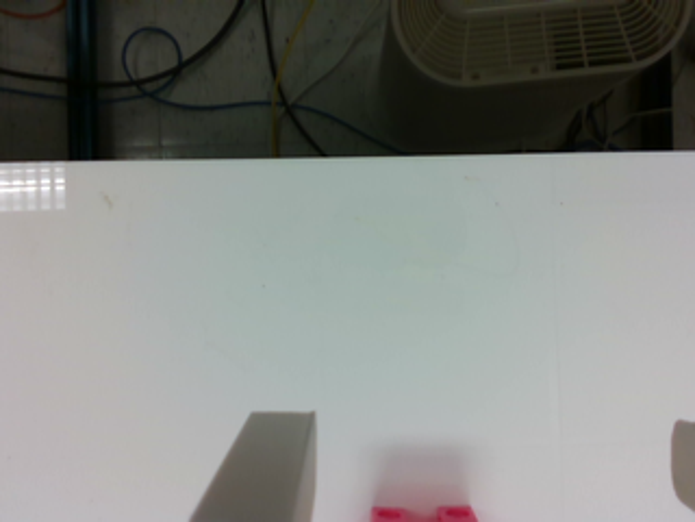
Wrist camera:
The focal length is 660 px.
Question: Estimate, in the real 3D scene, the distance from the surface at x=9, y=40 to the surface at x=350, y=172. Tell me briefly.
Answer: Somewhere around 119.0 cm.

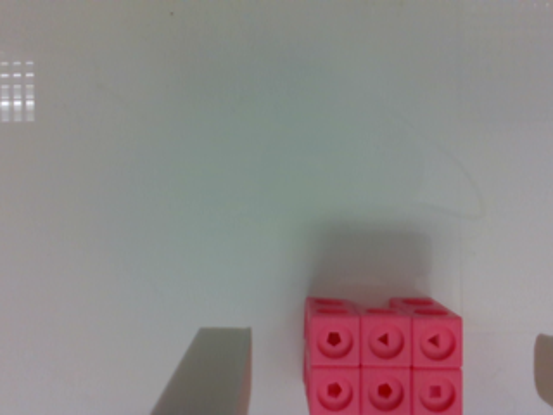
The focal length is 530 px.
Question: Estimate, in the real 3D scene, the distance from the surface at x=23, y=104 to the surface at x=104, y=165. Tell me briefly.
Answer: Somewhere around 4.5 cm.

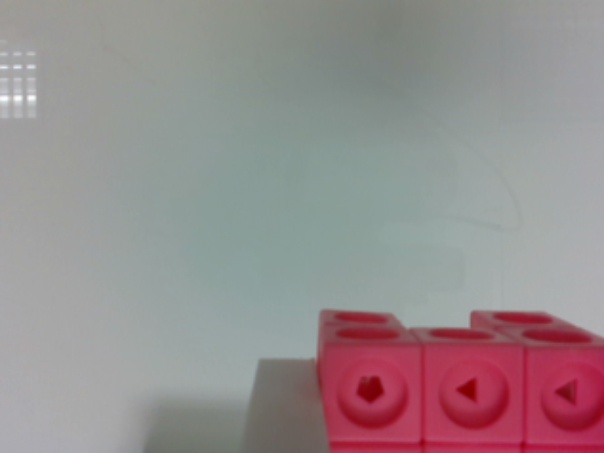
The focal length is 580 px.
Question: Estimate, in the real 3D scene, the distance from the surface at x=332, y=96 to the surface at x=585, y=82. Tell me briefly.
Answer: Somewhere around 10.8 cm.

